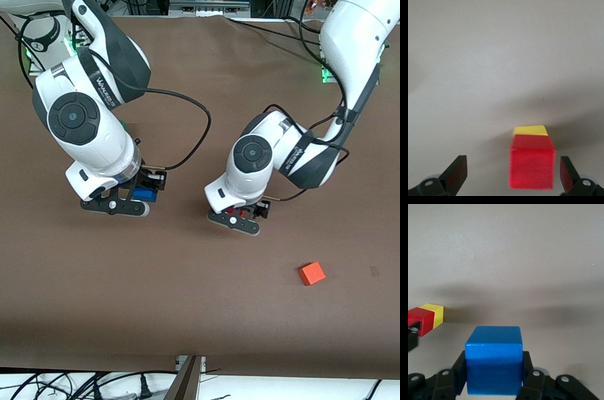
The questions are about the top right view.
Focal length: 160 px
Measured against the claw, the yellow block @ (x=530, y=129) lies right.
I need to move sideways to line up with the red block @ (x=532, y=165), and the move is 2 cm to the right.
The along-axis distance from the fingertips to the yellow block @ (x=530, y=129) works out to 8 cm.
